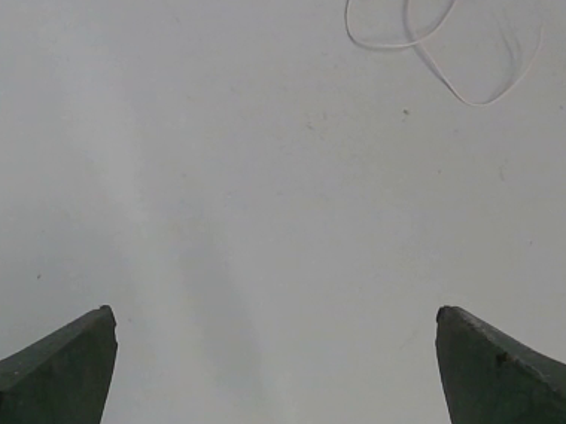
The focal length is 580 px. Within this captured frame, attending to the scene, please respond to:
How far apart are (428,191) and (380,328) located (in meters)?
0.10

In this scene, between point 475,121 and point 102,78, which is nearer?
point 102,78

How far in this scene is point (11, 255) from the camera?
12.65 inches

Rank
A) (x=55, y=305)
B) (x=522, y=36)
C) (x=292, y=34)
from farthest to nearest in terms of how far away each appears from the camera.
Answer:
(x=522, y=36) > (x=292, y=34) > (x=55, y=305)

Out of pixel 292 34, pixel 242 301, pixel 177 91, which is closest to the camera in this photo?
pixel 242 301

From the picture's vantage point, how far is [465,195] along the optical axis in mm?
396

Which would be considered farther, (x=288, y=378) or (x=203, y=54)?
(x=203, y=54)

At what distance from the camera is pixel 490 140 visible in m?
0.41

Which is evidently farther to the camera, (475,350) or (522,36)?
(522,36)

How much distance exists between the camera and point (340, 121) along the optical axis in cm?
38.9

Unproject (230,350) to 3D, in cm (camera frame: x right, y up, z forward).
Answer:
(-3.1, -8.1, 33.5)

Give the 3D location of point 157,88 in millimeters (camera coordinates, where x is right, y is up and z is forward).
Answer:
(-78, 76, 365)

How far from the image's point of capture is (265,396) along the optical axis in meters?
0.33

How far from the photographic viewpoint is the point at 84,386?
124 millimetres

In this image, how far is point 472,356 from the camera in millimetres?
119

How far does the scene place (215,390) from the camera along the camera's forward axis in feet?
1.07

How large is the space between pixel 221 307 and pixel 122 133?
4.74 inches

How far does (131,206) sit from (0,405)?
26.3 centimetres

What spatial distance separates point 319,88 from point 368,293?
0.456 feet

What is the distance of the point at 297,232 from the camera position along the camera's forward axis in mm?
362

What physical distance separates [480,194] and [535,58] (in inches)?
4.76

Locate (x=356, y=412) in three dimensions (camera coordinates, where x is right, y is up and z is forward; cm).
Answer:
(4.4, -12.1, 34.2)

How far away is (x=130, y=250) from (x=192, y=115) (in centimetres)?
9.3
